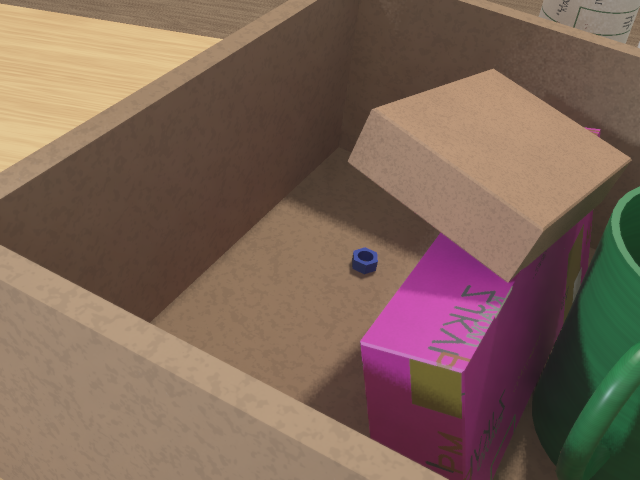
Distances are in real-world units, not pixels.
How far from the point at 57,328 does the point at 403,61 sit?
292 millimetres

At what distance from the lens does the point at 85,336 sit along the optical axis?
0.728 ft

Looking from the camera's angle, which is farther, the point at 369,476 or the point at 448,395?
the point at 448,395

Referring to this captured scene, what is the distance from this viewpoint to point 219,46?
0.353 metres

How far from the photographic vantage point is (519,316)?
309 mm

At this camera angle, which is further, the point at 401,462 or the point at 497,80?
the point at 497,80

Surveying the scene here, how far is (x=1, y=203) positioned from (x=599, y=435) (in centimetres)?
21.3

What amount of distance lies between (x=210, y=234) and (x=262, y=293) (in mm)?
40

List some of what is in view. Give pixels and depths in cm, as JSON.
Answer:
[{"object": "box", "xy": [466, 352], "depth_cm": 26.2}]

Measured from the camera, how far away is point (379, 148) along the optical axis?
1.002ft

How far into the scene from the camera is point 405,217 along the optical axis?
0.465 metres

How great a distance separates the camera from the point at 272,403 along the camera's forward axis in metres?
0.205

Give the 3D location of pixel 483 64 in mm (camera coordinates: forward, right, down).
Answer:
(435, 90, -96)

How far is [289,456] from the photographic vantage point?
20.3 centimetres

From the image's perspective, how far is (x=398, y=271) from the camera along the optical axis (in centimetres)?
42.8

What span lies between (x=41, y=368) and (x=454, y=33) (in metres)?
0.290

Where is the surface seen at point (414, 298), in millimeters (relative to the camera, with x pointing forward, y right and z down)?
(290, 34, 21)

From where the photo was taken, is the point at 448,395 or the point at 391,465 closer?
the point at 391,465
